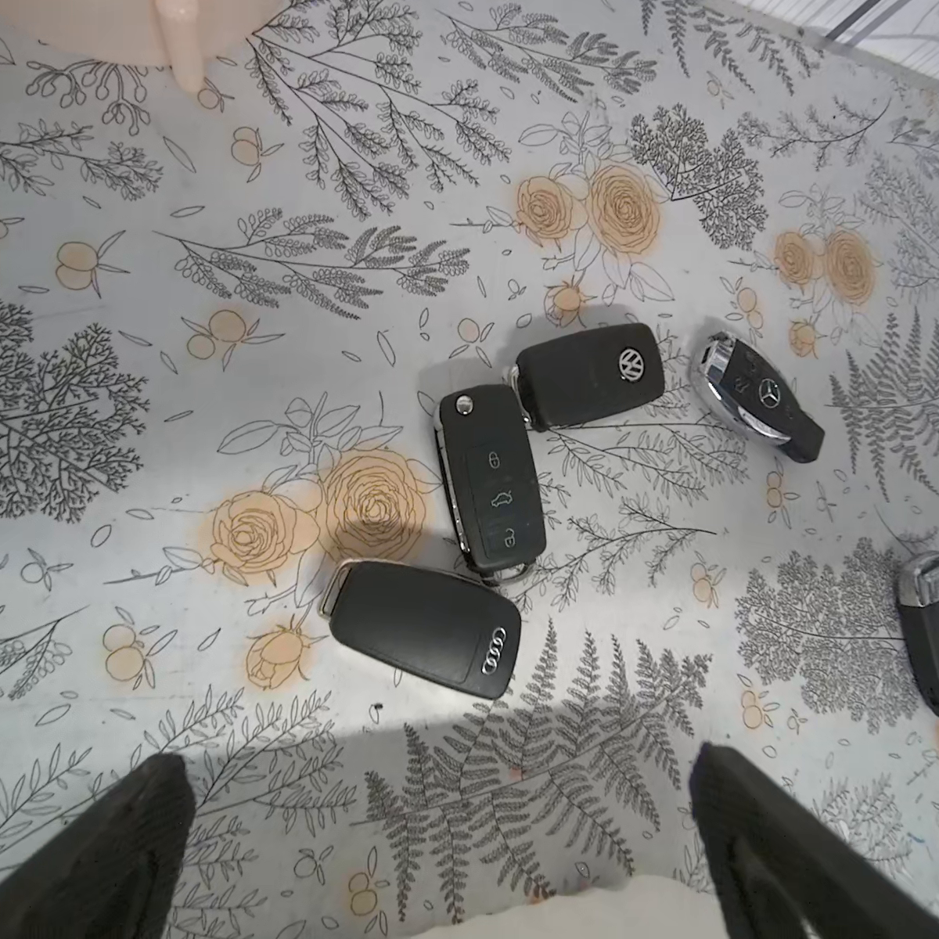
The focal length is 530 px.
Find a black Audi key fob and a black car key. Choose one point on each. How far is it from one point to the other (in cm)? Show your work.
Black Audi key fob: pixel (420, 617), depth ~ 17.7 cm
Black car key: pixel (582, 376), depth ~ 20.8 cm
Offset in the image plane ~ 10.3 cm
Depth offset = 20.8 - 17.7 = 3.1 cm
Straight-line distance = sqrt(offset in the image plane**2 + depth offset**2) = sqrt(10.3**2 + 3.1**2) = 10.8 cm
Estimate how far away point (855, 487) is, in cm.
27.7
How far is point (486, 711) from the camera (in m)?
0.20
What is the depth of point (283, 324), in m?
0.19
